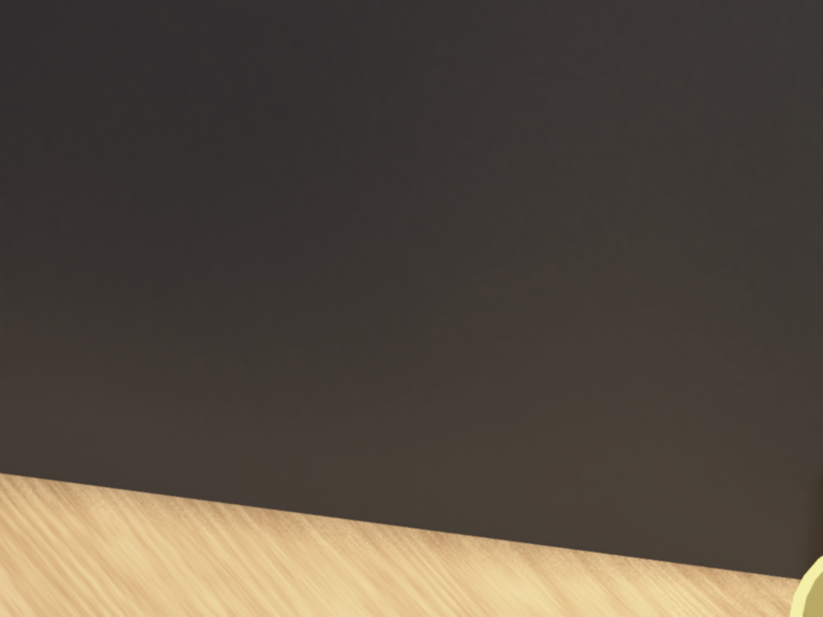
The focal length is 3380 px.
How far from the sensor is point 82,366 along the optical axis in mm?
1009

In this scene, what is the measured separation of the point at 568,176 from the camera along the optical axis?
933 millimetres

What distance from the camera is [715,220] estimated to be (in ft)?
3.06

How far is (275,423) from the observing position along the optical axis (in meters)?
1.01

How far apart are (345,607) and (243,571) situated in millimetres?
34

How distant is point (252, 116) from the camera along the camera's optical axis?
94.3 centimetres

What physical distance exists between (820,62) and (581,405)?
5.47 inches

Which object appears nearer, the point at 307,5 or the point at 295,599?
the point at 307,5

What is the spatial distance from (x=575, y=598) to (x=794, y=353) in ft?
0.34

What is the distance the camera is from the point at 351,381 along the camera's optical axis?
99.1 cm

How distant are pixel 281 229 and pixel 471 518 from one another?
0.371ft

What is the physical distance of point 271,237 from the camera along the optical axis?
38.04 inches

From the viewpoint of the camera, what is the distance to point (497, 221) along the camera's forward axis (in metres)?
0.95

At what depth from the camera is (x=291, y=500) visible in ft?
3.36

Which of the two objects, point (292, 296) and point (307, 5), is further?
point (292, 296)

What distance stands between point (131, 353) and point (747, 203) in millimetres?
196

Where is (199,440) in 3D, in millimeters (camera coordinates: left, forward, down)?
(64, 1016, 40)

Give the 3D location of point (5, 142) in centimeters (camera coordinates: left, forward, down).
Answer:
(11.6, 96.6, -4.7)

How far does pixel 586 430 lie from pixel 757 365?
0.188 feet

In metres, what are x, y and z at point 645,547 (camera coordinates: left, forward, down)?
(-0.070, 1.005, 0.071)
